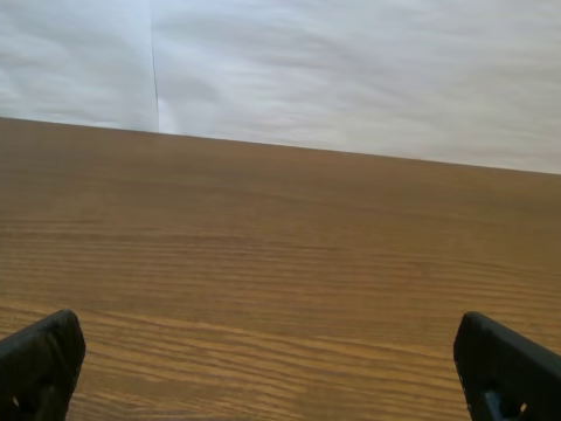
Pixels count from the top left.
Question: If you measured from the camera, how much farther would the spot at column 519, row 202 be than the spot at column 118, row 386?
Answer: Depth difference is 0.286 m.

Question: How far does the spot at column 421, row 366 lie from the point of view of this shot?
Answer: 0.297 m, roughly.

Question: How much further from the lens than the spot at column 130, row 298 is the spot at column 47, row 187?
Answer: 0.138 m behind.

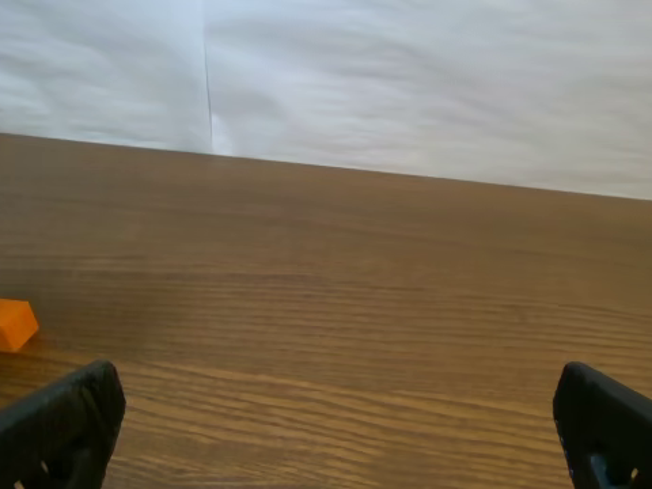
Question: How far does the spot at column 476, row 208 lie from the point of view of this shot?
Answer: 0.556 m, roughly.

